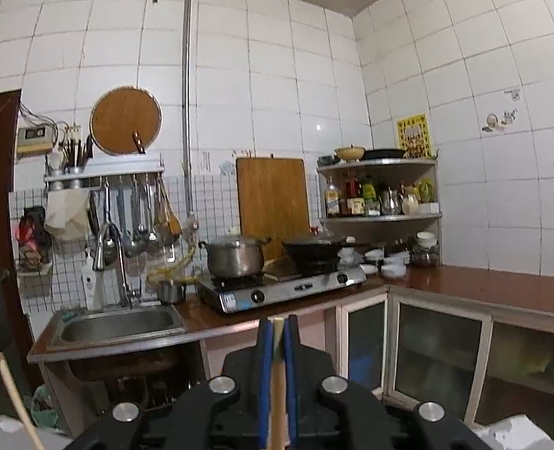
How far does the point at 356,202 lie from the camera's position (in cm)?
180.3

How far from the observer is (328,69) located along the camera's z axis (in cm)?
200.3

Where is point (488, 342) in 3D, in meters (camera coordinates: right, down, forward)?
(0.810, 0.436, 0.937)

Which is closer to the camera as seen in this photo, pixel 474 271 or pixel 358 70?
pixel 474 271

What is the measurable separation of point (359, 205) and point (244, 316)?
39.91 inches

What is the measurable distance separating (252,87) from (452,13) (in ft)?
4.477

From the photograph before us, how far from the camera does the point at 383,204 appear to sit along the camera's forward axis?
175.3 centimetres

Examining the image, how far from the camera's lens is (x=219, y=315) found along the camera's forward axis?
1.148 m

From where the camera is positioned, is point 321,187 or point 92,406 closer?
point 92,406

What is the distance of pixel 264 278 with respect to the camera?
4.330ft

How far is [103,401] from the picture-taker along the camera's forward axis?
1254mm

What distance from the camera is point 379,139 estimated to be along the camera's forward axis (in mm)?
2115

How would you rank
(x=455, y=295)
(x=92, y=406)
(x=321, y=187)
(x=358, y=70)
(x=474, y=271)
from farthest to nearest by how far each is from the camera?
1. (x=358, y=70)
2. (x=321, y=187)
3. (x=474, y=271)
4. (x=92, y=406)
5. (x=455, y=295)

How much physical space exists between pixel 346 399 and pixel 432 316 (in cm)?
135.3

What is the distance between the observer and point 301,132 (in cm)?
188.0

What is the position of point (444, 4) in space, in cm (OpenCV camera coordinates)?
(105.7, -142.6, 141.3)

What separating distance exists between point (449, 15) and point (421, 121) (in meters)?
0.769
